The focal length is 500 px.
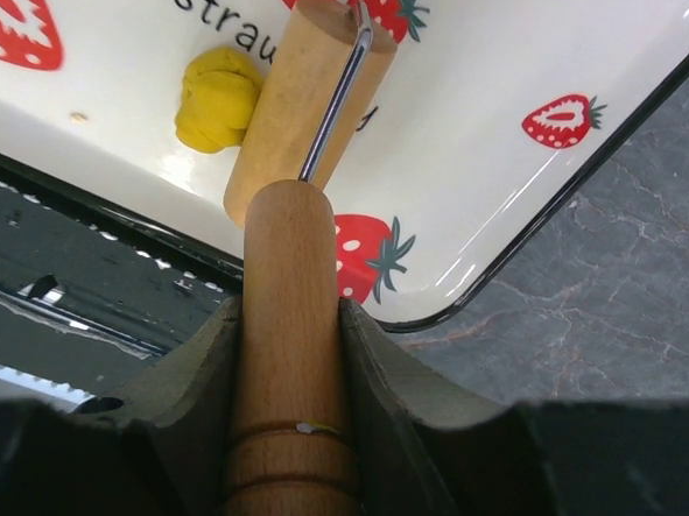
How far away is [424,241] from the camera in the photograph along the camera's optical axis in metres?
0.311

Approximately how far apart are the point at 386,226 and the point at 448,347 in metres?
0.125

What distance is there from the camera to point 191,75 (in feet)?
0.694

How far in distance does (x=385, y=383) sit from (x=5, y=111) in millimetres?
218

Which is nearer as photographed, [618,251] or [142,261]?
[142,261]

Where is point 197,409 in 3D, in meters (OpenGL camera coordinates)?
(-0.024, -0.025, -0.081)

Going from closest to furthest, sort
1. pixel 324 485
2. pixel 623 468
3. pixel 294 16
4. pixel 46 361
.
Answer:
pixel 623 468, pixel 324 485, pixel 294 16, pixel 46 361

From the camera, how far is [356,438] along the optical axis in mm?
113

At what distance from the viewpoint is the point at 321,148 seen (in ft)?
0.558

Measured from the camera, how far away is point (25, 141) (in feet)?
0.713

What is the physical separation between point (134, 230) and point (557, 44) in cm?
23.8

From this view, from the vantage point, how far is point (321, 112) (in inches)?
6.98

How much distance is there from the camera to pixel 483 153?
28.6 centimetres

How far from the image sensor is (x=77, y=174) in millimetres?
233

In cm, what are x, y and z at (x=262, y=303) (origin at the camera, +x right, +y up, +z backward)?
(-2.0, -1.1, -12.3)

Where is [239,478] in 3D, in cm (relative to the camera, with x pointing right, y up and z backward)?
(-2.0, -4.3, -9.6)

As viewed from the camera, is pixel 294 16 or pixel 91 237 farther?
pixel 91 237

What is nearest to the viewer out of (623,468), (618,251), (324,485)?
(623,468)

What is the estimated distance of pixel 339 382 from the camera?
114 mm

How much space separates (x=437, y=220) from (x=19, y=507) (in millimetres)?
283

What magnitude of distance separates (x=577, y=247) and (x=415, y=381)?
0.980ft

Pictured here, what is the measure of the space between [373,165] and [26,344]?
22.6 centimetres

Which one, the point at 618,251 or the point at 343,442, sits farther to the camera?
the point at 618,251
